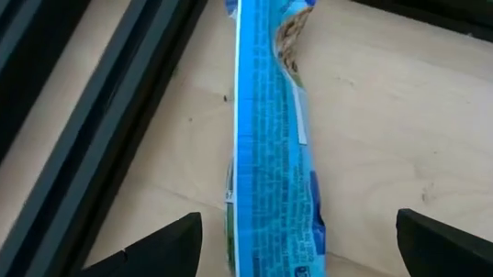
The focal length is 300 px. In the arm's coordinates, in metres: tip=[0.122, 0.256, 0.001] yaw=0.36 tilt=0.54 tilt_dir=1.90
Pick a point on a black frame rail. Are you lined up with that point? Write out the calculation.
Black frame rail: at (51, 237)
Where the gripper would land: (297, 220)
Error right in the picture ≈ -0.089 m
Error up in the picture ≈ -0.006 m
Picture right, in the arm's axes = (cos(yaw), sin(yaw)) = (cos(0.36), sin(0.36)) = (0.936, 0.352)
Picture up, in the arm's axes = (-sin(yaw), cos(yaw)) = (-0.352, 0.936)
Move = error right * picture right + error up * picture up = -0.089 * (0.936, 0.352) + (-0.006) * (-0.352, 0.936) = (-0.081, -0.037) m
New position = tip + move = (0.122, 0.256) + (-0.081, -0.037) = (0.041, 0.219) m
Distance to move = sqrt((-0.081)^2 + (-0.037)^2) = 0.089 m
Lined up (within 0.02 m)? 0.089 >= 0.02, so no
